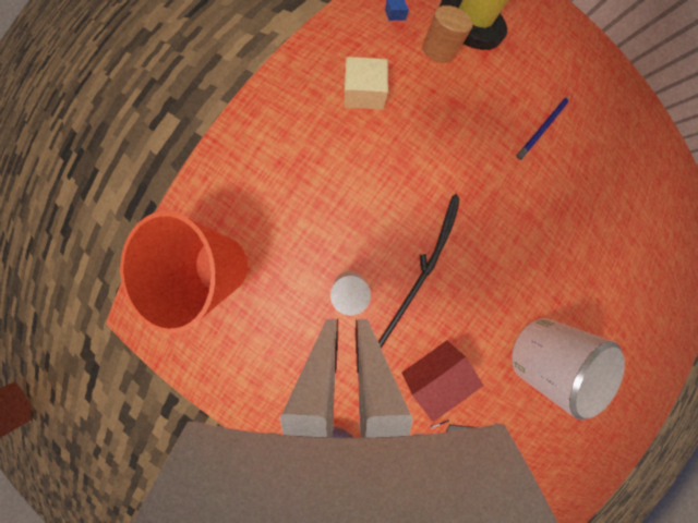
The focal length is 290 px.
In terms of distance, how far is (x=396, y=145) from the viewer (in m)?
0.266

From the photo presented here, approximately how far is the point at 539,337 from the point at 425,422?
0.488ft

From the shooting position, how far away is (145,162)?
2.913ft

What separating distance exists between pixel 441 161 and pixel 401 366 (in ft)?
0.675

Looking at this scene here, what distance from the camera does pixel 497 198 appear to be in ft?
0.887

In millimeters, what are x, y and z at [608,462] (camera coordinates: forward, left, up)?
(293, -473, -367)

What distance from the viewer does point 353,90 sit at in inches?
9.02

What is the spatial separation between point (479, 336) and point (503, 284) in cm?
5.8

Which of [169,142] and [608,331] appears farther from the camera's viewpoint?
[169,142]

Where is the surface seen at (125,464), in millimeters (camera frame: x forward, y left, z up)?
(937, 1145, -1045)

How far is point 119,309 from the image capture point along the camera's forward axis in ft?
0.878

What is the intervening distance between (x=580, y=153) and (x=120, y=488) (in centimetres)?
224.8

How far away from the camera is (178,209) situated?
0.265 metres

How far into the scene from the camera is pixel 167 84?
875 mm

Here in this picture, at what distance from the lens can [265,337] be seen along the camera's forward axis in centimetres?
27.2

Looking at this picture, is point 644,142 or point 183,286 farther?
point 644,142

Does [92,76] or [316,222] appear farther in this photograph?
[92,76]
